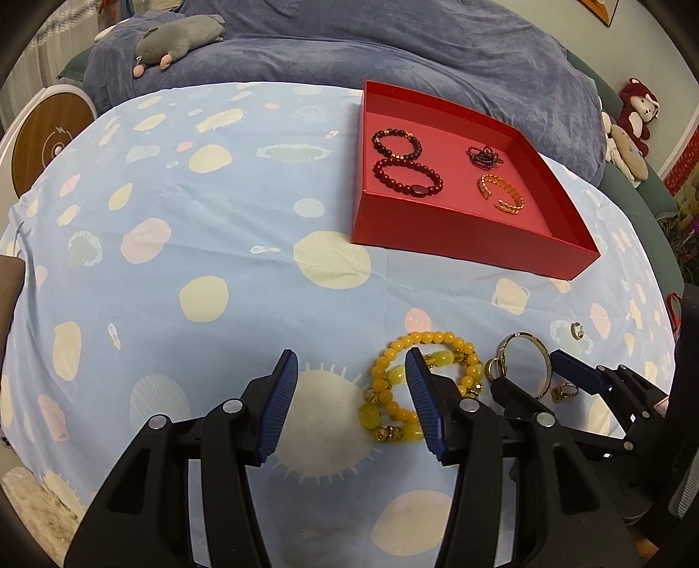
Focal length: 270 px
From where the picture was taken, the spot at pixel (363,233) is about 18.0 centimetres away.
Looking through the camera, the spot at pixel (390,178) is about 23.6 centimetres away.
Looking through the camera, the blue patterned cloth at (196,244) is about 16.9 centimetres away.
Looking through the camera, the spot at pixel (535,441) is about 5.6 centimetres away.
From where the picture was taken, the small C-shaped earring at (577,330) is about 18.7 centimetres away.
The red tray at (472,238) is at a depth of 17.5 centimetres.
Of the spot at pixel (132,234) and the spot at pixel (305,498), the one farther from the camera is the spot at pixel (132,234).
